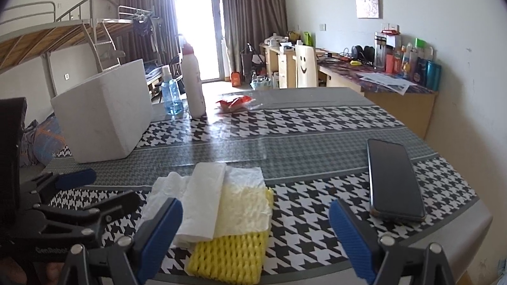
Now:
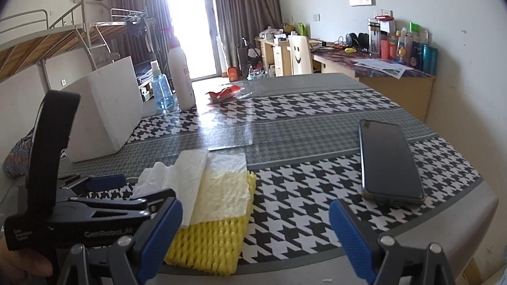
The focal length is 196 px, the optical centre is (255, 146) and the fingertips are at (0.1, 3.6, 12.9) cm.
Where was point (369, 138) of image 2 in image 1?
[376, 156]
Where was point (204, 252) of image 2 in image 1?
[228, 264]
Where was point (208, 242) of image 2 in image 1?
[232, 254]
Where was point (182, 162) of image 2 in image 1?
[201, 174]
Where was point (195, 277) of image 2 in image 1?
out of view
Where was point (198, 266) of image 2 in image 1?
[223, 277]
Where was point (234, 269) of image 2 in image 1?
[258, 280]
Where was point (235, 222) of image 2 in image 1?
[257, 236]
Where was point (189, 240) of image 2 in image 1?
[212, 253]
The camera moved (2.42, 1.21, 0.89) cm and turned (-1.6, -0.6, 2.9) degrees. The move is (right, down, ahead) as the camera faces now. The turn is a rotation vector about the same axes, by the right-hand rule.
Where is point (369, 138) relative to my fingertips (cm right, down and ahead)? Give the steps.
Same point in image 1: (376, 156)
Lens distortion: too large to triangulate
Estimated depth ≈ 23.0 cm
Right of the camera ≈ 15.3 cm
Down from the camera ≈ -1.1 cm
Offset = (right, down, depth) - fingertips = (15.3, -1.1, 23.0) - (0.1, 3.6, 12.9) = (15.2, -4.7, 10.1) cm
Between the fingers? no
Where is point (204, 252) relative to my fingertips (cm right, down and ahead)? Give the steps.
Same point in image 1: (228, 264)
Lens distortion: too large to triangulate
Estimated depth ≈ 13.2 cm
Right of the camera ≈ -4.0 cm
Down from the camera ≈ 8.2 cm
Offset = (right, down, depth) - fingertips = (-4.0, 8.2, 13.2) - (0.1, 3.6, 12.9) = (-4.1, 4.6, 0.3) cm
Between the fingers? no
